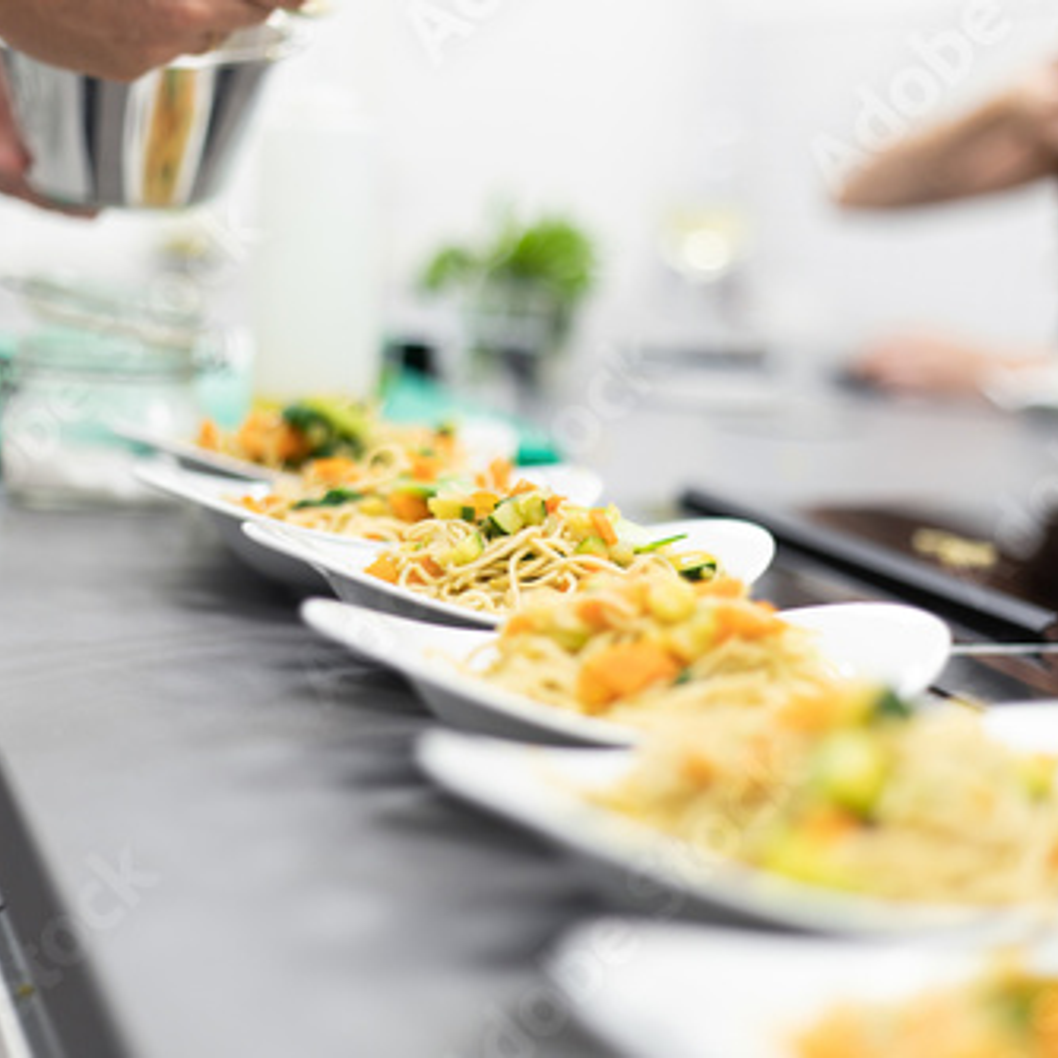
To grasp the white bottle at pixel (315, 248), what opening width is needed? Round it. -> ~8 centimeters
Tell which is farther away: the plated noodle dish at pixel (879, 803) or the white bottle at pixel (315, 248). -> The white bottle
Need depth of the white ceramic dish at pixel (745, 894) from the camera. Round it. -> ~83 centimeters
